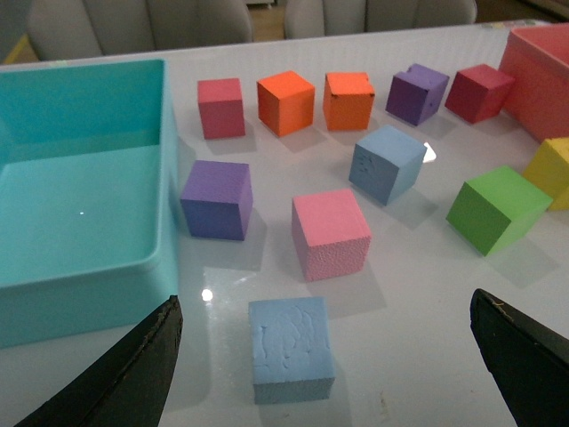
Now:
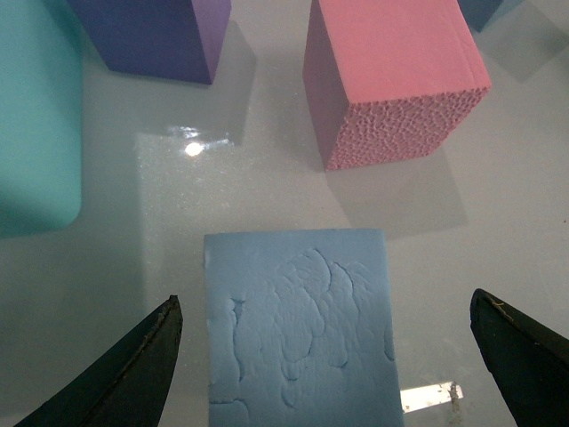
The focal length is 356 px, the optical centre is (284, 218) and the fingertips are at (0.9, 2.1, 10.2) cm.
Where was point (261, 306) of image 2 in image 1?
[273, 329]
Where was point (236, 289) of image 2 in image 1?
[263, 322]
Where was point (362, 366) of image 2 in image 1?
[316, 351]
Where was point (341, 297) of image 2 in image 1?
[307, 324]
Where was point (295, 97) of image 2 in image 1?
[288, 245]
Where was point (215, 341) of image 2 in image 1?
[254, 342]
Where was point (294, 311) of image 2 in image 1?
[287, 331]
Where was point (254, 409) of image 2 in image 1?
[272, 368]
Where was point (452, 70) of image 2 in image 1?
[353, 229]
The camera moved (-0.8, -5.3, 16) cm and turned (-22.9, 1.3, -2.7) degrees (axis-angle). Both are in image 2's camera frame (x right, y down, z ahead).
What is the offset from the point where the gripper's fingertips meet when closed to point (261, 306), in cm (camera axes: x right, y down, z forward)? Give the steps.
Match in image 1: (273, 329)
Lens distortion: small
With the camera's turn undone = (273, 329) rotated by (22.9, -1.3, 2.7) degrees = (264, 182)
Shift in y = 182 - 306 = -124 px
Pixels from centre = 182 - 218 = -36 px
Depth = (focal length * move down - pixels from centre * move ahead) / shift = (356 * (-5.3) - (-36) * 16) / (-124) = (-1886.8 - (-576)) / (-124) = -1310.8 / (-124) = 10.6 cm
Right of the camera = (x - centre x) * depth / focal length = (261 - 284) * 10.6 / 356 = -0.7 cm
Down from the camera = (y - centre y) * depth / focal length = (306 - 218) * 10.6 / 356 = 2.6 cm
From the fingertips = (right, down, depth) - fingertips = (-0.7, 2.6, 10.6) - (0.9, 2.1, 10.2) = (-1.6, 0.5, 0.4) cm
Between the fingers? yes
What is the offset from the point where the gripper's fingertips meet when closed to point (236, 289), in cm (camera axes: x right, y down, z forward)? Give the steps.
Match in image 1: (263, 322)
Lens distortion: small
With the camera's turn undone = (263, 322) rotated by (22.9, -1.3, 2.7) degrees = (254, 176)
Shift in y = 176 - 289 = -113 px
Pixels from centre = 176 - 218 = -42 px
Depth = (focal length * move down - pixels from centre * move ahead) / shift = (356 * (-5.3) - (-42) * 16) / (-113) = (-1886.8 - (-672)) / (-113) = -1214.8 / (-113) = 10.8 cm
Right of the camera = (x - centre x) * depth / focal length = (236 - 284) * 10.8 / 356 = -1.5 cm
Down from the camera = (y - centre y) * depth / focal length = (289 - 218) * 10.8 / 356 = 2.2 cm
From the fingertips = (right, down, depth) - fingertips = (-1.5, 2.2, 10.8) - (0.9, 2.1, 10.2) = (-2.4, 0.1, 0.6) cm
Between the fingers? maybe
